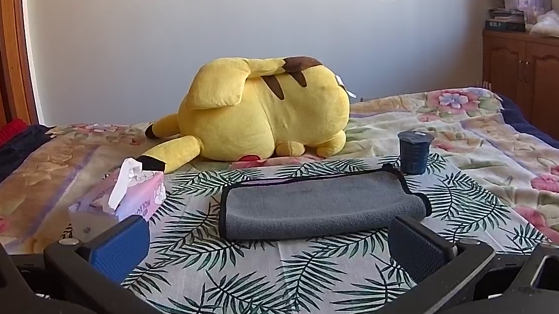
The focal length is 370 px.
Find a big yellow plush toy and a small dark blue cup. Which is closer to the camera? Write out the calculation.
Big yellow plush toy: pixel (241, 107), depth ≈ 77.6 cm
Small dark blue cup: pixel (416, 143), depth ≈ 61.9 cm
Comparison: 61.9 < 77.6
Closer to the camera: small dark blue cup
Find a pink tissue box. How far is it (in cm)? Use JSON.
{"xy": [92, 218], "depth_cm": 44.6}
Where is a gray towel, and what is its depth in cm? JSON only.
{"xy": [291, 209], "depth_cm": 52.6}
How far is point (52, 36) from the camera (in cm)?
166.3
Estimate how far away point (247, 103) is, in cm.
78.2
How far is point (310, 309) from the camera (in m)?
0.343
